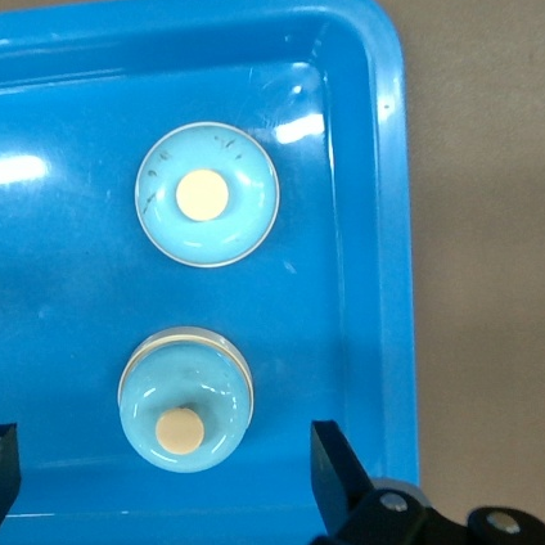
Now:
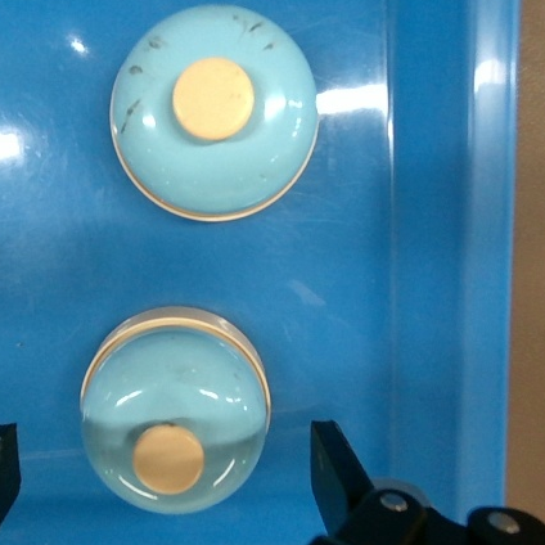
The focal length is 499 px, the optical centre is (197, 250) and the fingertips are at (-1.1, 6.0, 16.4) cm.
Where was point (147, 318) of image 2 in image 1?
[164, 335]
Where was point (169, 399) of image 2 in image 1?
[180, 391]
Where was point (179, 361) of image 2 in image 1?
[186, 365]
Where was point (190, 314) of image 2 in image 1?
[194, 331]
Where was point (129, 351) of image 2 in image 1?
[151, 359]
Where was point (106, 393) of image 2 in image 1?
[136, 389]
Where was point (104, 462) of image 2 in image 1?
[137, 437]
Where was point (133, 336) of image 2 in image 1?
[154, 348]
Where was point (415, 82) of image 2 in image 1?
[345, 157]
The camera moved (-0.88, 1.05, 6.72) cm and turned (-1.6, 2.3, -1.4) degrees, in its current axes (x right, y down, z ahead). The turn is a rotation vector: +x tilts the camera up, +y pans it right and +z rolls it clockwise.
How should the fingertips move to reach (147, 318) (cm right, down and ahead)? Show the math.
In image 1: (164, 335)
Lens distortion: small
With the camera's turn undone = (164, 335) rotated by (1.6, -2.3, 1.4) degrees = (142, 320)
Shift in x = 142 - 147 = -5 px, too small to triangulate
Depth by eye ≈ 16.5 cm
Right of the camera = (x - centre x) · depth / focal length = (147 - 197) · 16.5 / 499 = -1.7 cm
Down from the camera = (y - centre y) · depth / focal length = (318 - 250) · 16.5 / 499 = 2.2 cm
Offset = (right, down, depth) - fingertips = (-1.7, 2.2, 16.5) - (-1.1, 6.0, 16.4) = (-0.6, -3.8, 0.1) cm
If I closed now, would that point be between the fingertips? no
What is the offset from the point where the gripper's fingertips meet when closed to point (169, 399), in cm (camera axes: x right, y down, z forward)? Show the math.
In image 1: (180, 391)
Lens distortion: small
With the camera's turn undone = (180, 391) rotated by (1.6, -2.3, 1.4) degrees = (157, 376)
Shift in y = 376 - 399 = -23 px
Pixels from centre = 376 - 250 = 126 px
Depth = (focal length · move down - pixels from centre · move ahead) / shift = (499 · 1.05 - 126 · 6.72) / (-23) = (523.95 - 846.72) / (-23) = -322.77 / (-23) = 14.0 cm
Right of the camera = (x - centre x) · depth / focal length = (169 - 197) · 14.0 / 499 = -0.8 cm
Down from the camera = (y - centre y) · depth / focal length = (399 - 250) · 14.0 / 499 = 4.2 cm
Offset = (right, down, depth) - fingertips = (-0.8, 4.2, 14.0) - (-1.1, 6.0, 16.4) = (0.3, -1.8, -2.4) cm
If I closed now, would that point be between the fingertips? no
